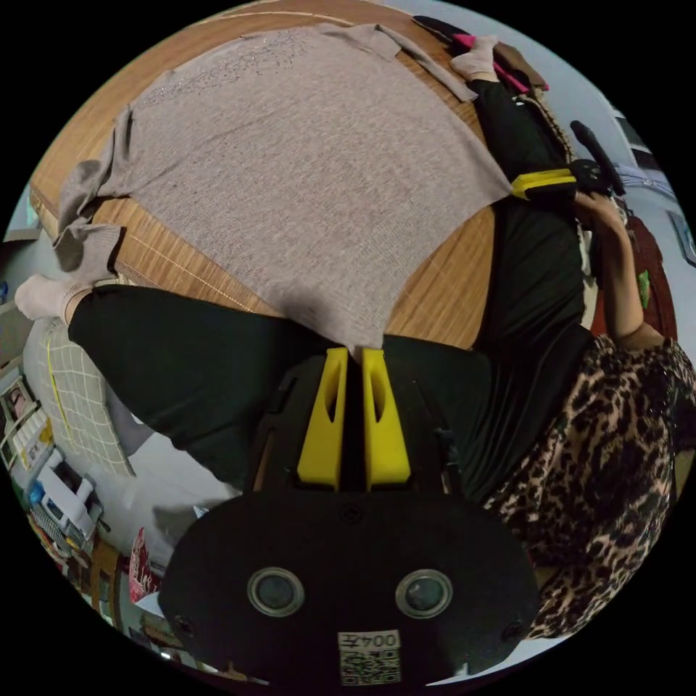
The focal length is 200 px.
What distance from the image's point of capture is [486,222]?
34.9cm

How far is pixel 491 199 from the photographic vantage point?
0.326m

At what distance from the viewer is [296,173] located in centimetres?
21.8

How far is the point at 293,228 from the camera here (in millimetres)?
242

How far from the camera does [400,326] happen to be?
0.349 m

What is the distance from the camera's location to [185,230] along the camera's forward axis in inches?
7.34

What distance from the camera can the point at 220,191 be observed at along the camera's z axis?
0.623 ft

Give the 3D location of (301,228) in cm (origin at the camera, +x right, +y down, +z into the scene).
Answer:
(-7.0, -17.2, 24.4)

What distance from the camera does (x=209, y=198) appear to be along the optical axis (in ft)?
0.612

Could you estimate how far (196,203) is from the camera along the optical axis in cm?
18.1
